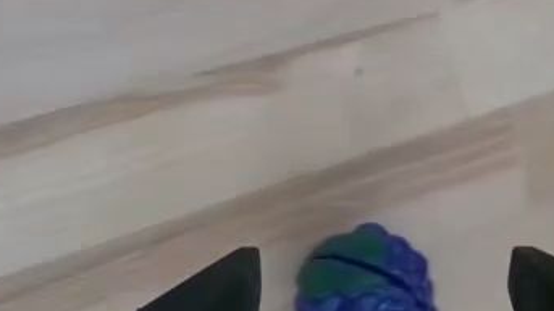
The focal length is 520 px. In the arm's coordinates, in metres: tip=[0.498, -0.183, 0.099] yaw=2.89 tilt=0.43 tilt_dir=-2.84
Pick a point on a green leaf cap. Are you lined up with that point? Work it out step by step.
Green leaf cap: at (333, 265)
Spot straight below the gripper: (276, 204)
Offset right in the picture ≈ 0.014 m
Offset up in the picture ≈ -0.019 m
Picture right, in the arm's axes = (cos(yaw), sin(yaw)) = (cos(2.89), sin(2.89)) = (-0.969, 0.249)
Picture up, in the arm's axes = (-sin(yaw), cos(yaw)) = (-0.249, -0.969)
Move = offset right · picture right + offset up · picture up = 0.014 · (-0.969, 0.249) + (-0.019) · (-0.249, -0.969) = (-0.009, 0.022) m
Target = tip + move = (0.498, -0.183) + (-0.009, 0.022) = (0.489, -0.161) m
Length of the move = √((-0.009)² + 0.022²) = 0.024 m
Lined up (within 0.02 m)? 0.024 ≥ 0.02, so no
